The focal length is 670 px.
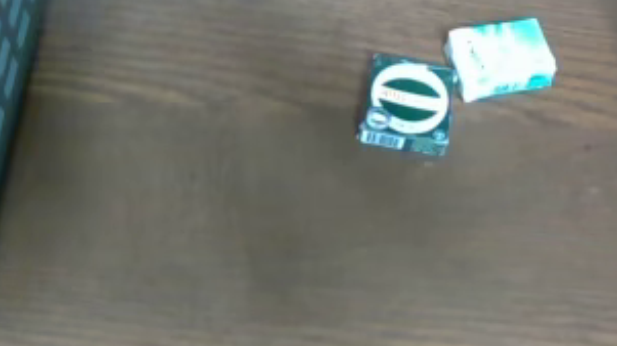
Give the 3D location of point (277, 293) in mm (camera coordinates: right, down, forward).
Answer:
(-20, 81, 443)

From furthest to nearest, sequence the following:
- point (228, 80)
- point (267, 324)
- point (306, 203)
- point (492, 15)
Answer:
point (492, 15) → point (228, 80) → point (306, 203) → point (267, 324)

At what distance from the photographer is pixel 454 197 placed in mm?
475

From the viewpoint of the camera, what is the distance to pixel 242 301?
0.441m

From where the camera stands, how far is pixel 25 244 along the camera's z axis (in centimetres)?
45.0

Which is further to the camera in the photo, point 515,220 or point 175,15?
point 175,15

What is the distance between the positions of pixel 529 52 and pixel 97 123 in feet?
1.042

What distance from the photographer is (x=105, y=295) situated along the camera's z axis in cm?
43.9

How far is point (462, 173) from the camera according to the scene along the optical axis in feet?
1.584

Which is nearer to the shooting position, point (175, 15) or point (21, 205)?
point (21, 205)

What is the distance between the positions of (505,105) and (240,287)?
24.3 cm

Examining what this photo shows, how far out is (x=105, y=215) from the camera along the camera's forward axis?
1.507 feet

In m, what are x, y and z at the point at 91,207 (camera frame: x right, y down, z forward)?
(-0.144, 0.024, 0.462)

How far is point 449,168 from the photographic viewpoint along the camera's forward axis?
0.484 metres

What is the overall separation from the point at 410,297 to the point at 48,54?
0.313m

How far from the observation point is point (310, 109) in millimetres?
497

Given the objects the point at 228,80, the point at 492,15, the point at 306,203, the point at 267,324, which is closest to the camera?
the point at 267,324

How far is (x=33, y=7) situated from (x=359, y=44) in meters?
0.229

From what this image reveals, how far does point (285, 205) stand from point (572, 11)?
0.967ft

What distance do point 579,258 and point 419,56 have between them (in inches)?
7.71

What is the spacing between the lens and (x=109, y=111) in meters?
0.489

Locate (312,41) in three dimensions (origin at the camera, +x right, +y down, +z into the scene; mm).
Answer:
(4, -100, 520)

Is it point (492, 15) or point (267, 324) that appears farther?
point (492, 15)
